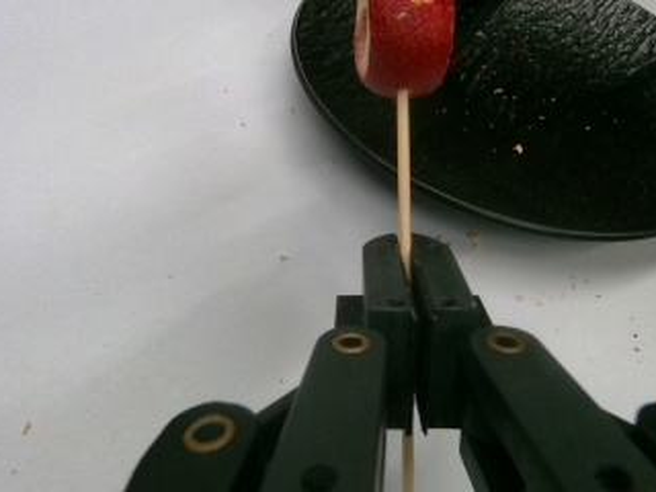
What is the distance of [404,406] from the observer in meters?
0.078

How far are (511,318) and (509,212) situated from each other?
36 millimetres

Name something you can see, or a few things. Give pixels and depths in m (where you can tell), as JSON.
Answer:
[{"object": "red fruit slice", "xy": [406, 39]}, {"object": "thin wooden skewer", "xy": [404, 175]}, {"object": "black plate", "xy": [587, 124], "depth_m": 0.196}]

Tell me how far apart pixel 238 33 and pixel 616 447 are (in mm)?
237

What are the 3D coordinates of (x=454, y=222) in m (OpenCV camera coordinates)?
(0.049, -0.009, 0.170)

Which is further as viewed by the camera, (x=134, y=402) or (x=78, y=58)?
(x=78, y=58)

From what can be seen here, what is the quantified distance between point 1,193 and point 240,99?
97 millimetres

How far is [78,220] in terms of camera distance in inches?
6.29

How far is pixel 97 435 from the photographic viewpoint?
122mm

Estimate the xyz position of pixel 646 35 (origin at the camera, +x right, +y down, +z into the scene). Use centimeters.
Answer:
(17.1, -11.3, 22.7)

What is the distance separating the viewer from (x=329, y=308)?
0.480 feet

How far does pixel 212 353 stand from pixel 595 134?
184 millimetres

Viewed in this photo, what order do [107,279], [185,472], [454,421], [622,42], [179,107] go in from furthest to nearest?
[622,42] → [179,107] → [107,279] → [454,421] → [185,472]

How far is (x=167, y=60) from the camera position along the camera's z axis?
8.37 inches

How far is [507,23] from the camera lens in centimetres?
23.8

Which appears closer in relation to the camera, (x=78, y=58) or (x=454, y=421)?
(x=454, y=421)

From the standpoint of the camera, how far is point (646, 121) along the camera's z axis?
0.196 m

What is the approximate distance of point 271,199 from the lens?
0.170 metres
